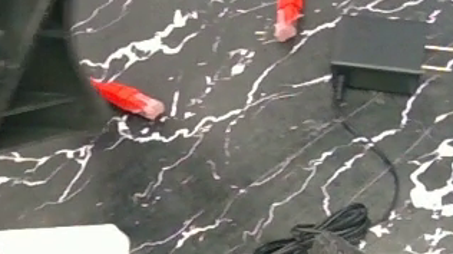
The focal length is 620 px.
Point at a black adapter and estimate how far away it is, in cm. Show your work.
Position in the image: (380, 46)
Endpoints: (331, 59), (425, 59)
Size in the image = 425 − 331 = 94 px
Real size ≈ 4.9 cm
Distance from the camera = focal length × real size ÷ size in the image = 620 × 4.9 ÷ 94 = 32.3 cm
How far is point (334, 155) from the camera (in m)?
0.35
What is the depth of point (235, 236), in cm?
35.5
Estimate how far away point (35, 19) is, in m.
0.23
